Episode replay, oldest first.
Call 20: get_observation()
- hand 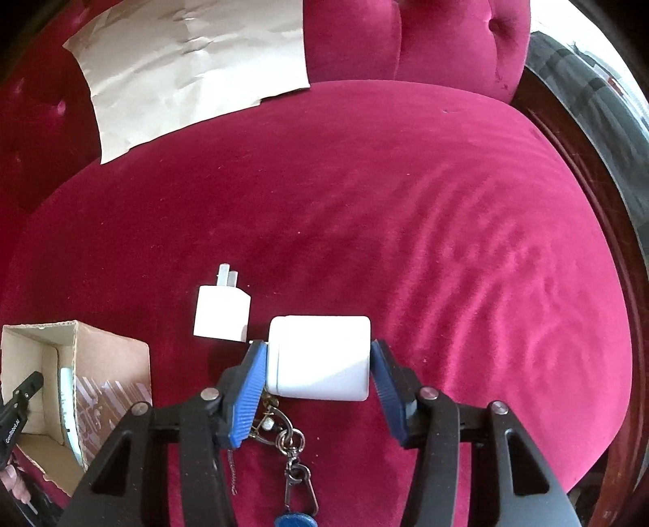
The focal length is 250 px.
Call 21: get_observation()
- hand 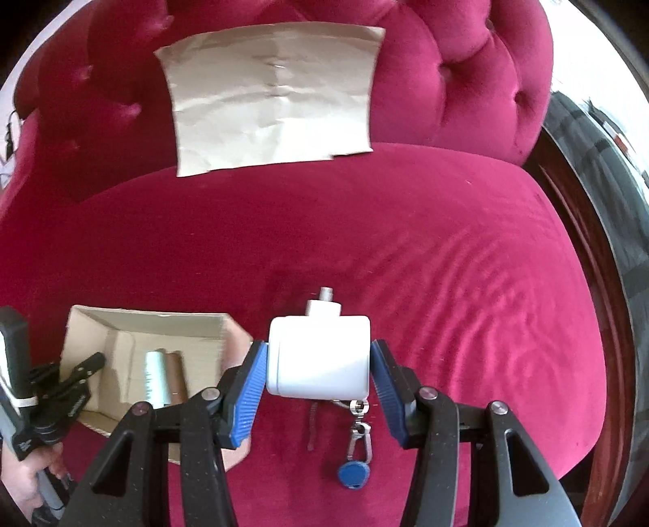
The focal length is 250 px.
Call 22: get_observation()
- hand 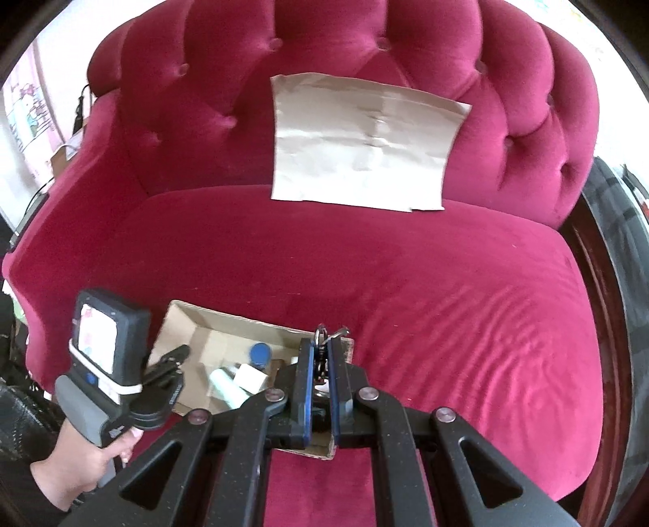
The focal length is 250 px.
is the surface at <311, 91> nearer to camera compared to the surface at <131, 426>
no
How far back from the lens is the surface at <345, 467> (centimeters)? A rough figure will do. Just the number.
22
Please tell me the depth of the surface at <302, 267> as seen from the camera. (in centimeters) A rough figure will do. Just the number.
35
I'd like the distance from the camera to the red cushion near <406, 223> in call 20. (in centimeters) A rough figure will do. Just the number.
17
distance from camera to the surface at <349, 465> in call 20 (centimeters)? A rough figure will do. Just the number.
12
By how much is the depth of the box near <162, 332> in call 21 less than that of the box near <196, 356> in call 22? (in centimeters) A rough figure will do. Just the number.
7
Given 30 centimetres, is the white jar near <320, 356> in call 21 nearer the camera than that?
yes
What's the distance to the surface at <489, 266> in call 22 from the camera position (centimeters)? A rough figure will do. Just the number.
34
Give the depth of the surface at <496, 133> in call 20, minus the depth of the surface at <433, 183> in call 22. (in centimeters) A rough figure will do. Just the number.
-19
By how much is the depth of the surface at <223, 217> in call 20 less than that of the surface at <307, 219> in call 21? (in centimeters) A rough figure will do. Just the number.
11
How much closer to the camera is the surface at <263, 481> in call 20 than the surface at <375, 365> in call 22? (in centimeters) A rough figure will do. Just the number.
17
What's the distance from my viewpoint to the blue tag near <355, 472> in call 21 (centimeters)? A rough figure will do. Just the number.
17
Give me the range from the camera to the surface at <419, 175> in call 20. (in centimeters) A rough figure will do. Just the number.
18
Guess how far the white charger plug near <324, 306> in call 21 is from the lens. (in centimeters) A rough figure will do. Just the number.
22
